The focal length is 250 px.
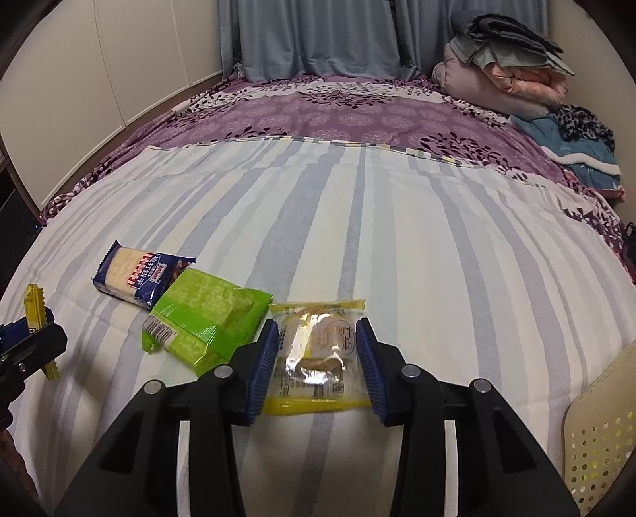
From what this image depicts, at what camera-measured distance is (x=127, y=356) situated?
0.425 ft

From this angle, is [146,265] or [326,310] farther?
[146,265]

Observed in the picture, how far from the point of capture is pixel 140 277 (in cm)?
15.4

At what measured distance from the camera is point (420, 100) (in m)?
0.728

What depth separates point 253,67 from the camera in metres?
0.979

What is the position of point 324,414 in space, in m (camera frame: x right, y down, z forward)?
(0.004, 0.080, 0.111)

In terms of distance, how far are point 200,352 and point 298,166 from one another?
0.264 meters

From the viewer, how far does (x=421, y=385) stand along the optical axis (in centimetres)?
6.8

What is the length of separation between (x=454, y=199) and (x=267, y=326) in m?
0.249

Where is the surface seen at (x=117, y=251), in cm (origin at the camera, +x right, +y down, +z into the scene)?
(-19.1, -1.0, 17.7)

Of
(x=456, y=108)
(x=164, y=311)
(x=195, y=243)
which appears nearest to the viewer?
(x=164, y=311)

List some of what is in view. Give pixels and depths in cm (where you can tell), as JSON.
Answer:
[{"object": "cream perforated basket", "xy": [600, 430]}, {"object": "clear yellow-edged pastry packet", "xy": [316, 358]}, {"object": "green packet", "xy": [207, 318], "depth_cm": 12.6}]

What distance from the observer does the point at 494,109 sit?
711mm

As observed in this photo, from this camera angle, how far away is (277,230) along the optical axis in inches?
8.23

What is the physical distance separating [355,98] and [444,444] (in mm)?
909

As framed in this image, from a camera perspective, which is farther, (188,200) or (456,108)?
(456,108)

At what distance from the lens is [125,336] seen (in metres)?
0.140
